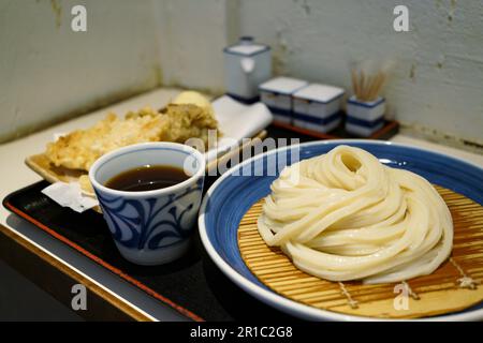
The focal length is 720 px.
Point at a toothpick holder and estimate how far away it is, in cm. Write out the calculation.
Location: (364, 116)
Edge pixels: (346, 127), (384, 105)
Size in the image = √((384 - 346)² + (127 - 105)²) = 44 px
Physical size ≈ 5.3 cm
Distance from the camera = focal length × physical size / size in the image = 720 × 5.3 / 44 = 86.7 cm
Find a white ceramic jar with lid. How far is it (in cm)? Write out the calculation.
Location: (246, 69)
Edge pixels: (240, 100), (252, 38)
Size in the image = √((252 - 240)² + (100 - 38)²) = 63 px
Physical size ≈ 8.3 cm
Distance from the camera = focal length × physical size / size in the image = 720 × 8.3 / 63 = 94.9 cm
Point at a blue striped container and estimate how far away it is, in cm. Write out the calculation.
Location: (318, 107)
Edge pixels: (293, 117), (344, 93)
Size in the image = √((344 - 293)² + (117 - 93)²) = 56 px
Physical size ≈ 6.8 cm
Distance from the camera = focal length × physical size / size in the image = 720 × 6.8 / 56 = 87.4 cm
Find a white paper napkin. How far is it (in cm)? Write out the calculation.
Location: (70, 196)
Edge pixels: (45, 188), (97, 205)
Size in the image = √((97 - 45)² + (205 - 188)²) = 55 px
Physical size ≈ 5.5 cm
Distance from the camera = focal length × physical size / size in the image = 720 × 5.5 / 55 = 72.0 cm
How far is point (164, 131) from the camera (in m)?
0.784
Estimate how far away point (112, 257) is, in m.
0.679
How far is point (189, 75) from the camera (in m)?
1.062
